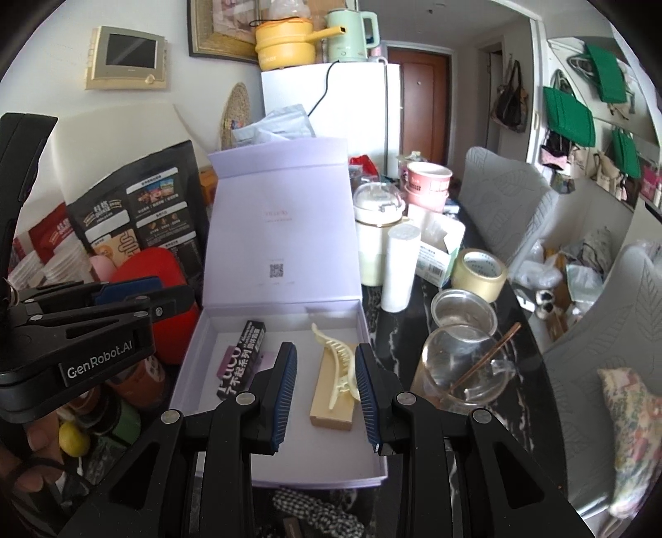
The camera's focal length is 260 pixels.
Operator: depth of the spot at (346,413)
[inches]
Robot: ~9.1 inches
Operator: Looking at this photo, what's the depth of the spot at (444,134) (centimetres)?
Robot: ~296.9 centimetres
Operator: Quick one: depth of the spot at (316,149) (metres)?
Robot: ~0.359 metres
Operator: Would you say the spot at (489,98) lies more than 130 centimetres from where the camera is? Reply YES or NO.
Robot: YES
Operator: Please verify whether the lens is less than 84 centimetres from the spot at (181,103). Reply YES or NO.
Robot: YES
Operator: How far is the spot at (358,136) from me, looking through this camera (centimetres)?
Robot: ~83.1 centimetres
